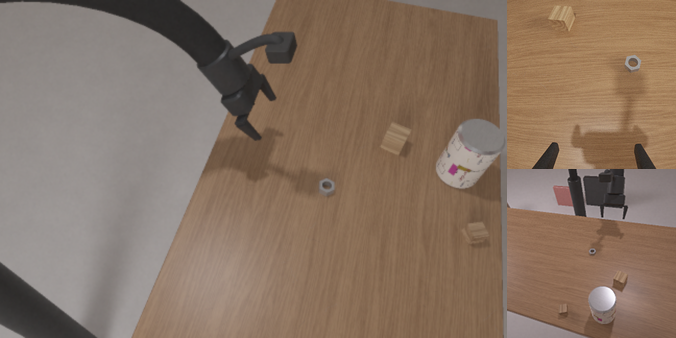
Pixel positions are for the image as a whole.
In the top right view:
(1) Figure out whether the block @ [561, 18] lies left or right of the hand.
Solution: I'm going with left.
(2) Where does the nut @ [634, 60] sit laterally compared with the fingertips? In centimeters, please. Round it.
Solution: Roughly 6 centimeters right.
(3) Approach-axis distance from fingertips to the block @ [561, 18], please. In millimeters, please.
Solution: 163 millimeters in the pointing direction.
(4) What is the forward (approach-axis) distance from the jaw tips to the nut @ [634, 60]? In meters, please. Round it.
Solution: Still 0.14 meters.
